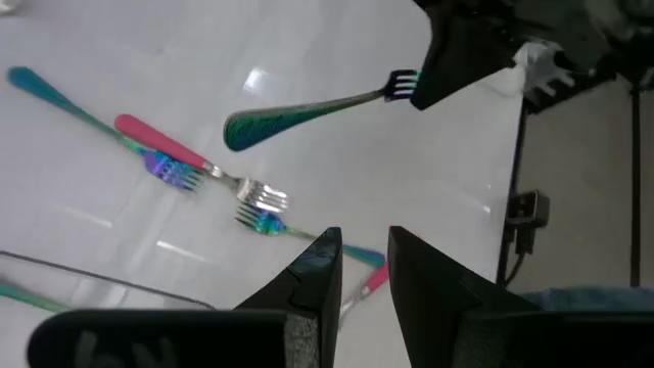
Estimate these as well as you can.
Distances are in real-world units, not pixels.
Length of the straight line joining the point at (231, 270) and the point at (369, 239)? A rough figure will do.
16 centimeters
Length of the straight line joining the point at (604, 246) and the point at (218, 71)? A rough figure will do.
217 centimeters
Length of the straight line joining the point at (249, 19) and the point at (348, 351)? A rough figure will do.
40 centimeters
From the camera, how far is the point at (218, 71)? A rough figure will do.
38 centimeters
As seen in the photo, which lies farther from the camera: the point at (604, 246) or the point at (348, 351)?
the point at (604, 246)
